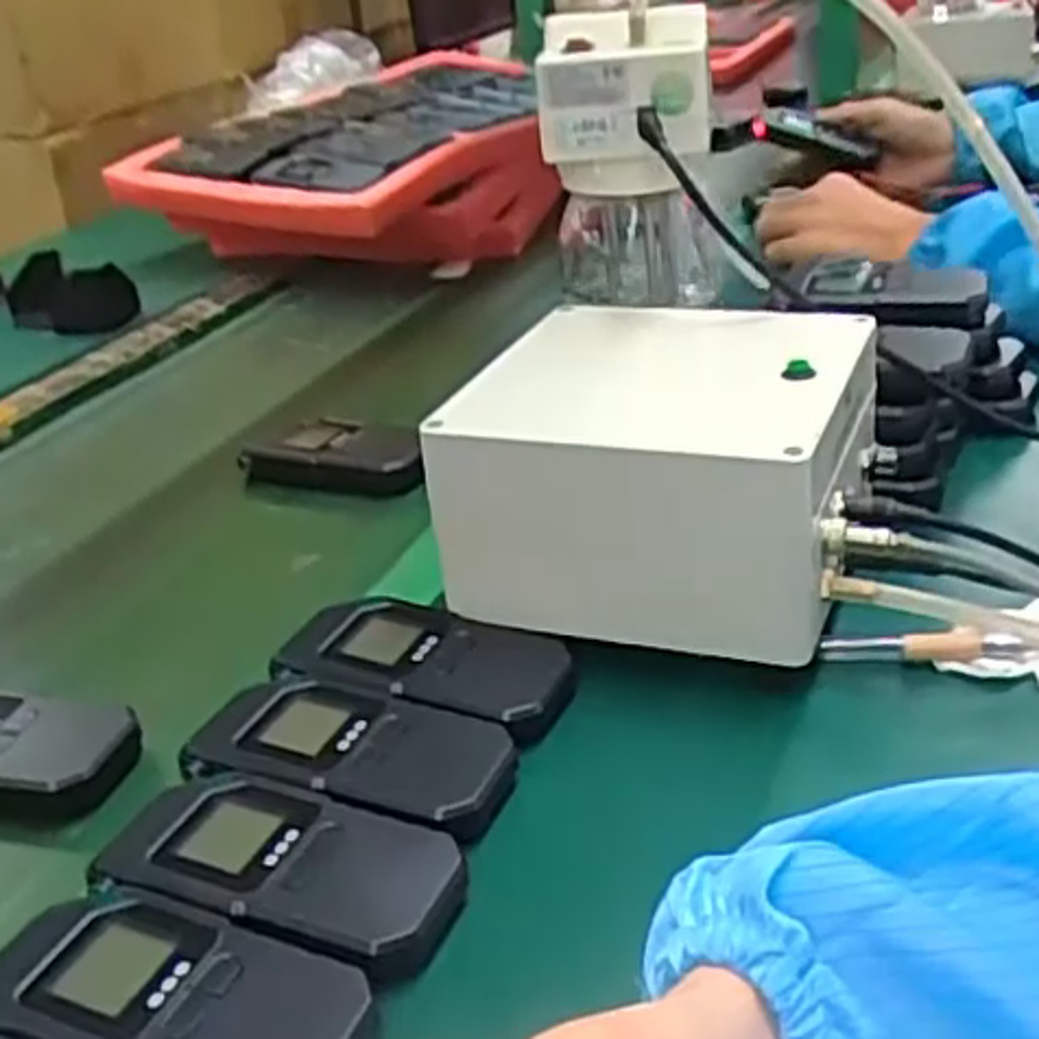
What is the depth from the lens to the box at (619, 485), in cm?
55.7
